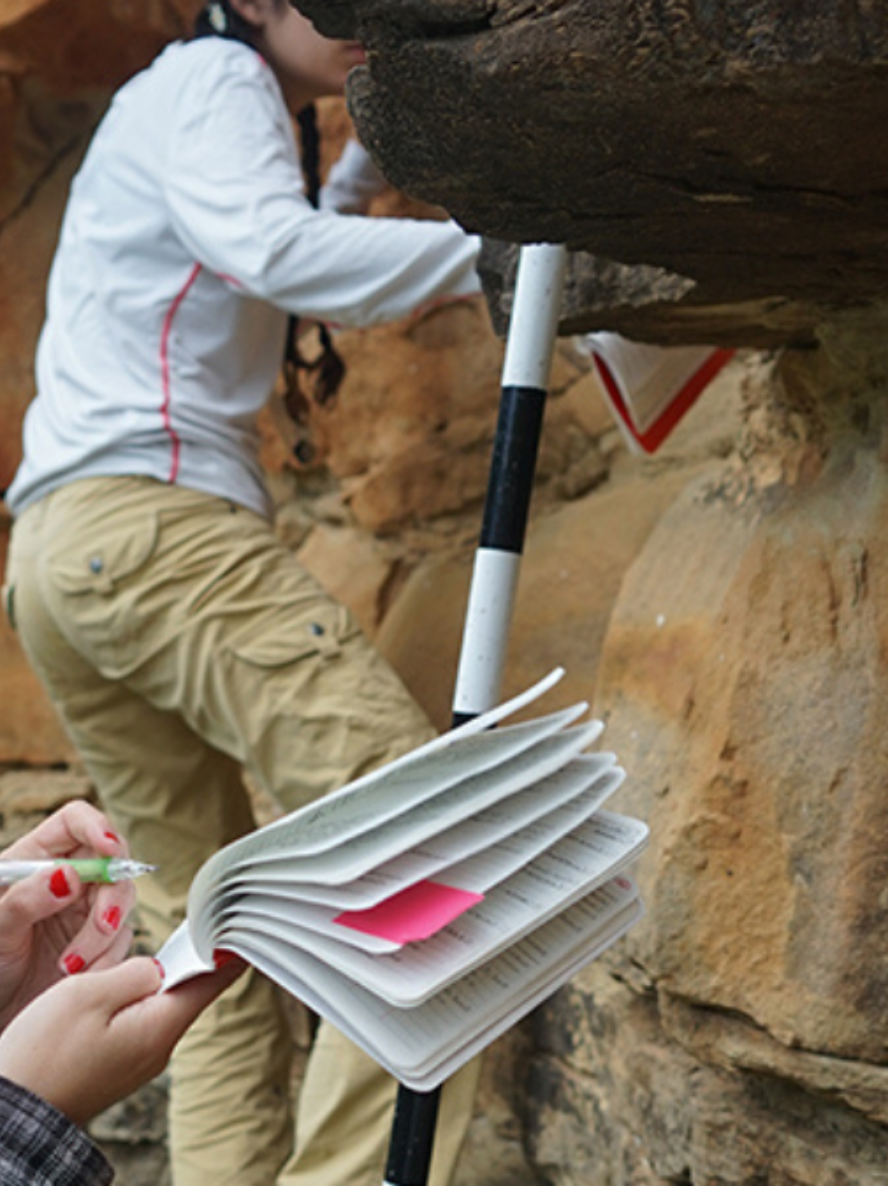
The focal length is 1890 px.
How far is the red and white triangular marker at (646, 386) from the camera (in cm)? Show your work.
Edges: (582, 352), (735, 352)
Actual size parallel to the image plane: about 17.8 cm
Size in pixels = 735 - 582 = 153 px
Depth = focal length * actual size / size in pixels = 1890 * 17.8 / 153 = 219.9 cm
